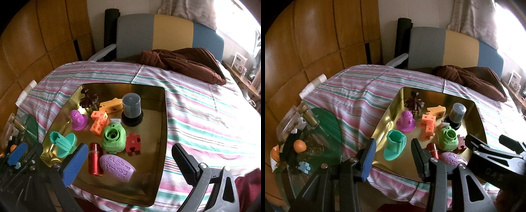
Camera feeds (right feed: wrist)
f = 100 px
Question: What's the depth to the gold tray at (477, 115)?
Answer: 0.23 m

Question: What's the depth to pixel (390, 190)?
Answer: 0.17 m

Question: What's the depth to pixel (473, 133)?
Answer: 0.24 m

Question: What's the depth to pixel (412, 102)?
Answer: 0.30 m

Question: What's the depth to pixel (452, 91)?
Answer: 0.40 m

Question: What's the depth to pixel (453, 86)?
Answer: 0.43 m

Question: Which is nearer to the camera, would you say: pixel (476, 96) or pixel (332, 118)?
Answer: pixel (332, 118)

